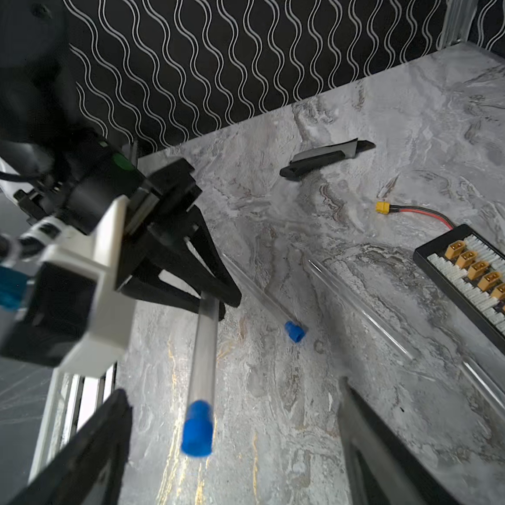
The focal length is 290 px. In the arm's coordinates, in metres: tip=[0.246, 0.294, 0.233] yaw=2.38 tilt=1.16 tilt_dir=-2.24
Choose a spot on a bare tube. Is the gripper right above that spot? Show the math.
Bare tube: at (357, 305)
Spot straight below the gripper: (292, 468)
Offset right in the image: about 0.087 m
Offset up in the image: about 0.136 m
Image right, in the arm's axes = (cos(yaw), sin(yaw)) = (cos(2.38), sin(2.38)) = (-0.724, 0.690)
Image up, in the arm's axes = (-sin(yaw), cos(yaw)) = (-0.690, -0.724)
Move = offset right * image right + offset up * image up = 0.087 * (-0.724, 0.690) + 0.136 * (-0.690, -0.724) = (-0.157, -0.038) m
Target = tip + move = (0.246, 0.294) + (-0.157, -0.038) = (0.089, 0.256) m
Length of the move = sqrt((-0.157)^2 + (-0.038)^2) = 0.162 m
Lined up (within 0.02 m)? 0.162 >= 0.02, so no
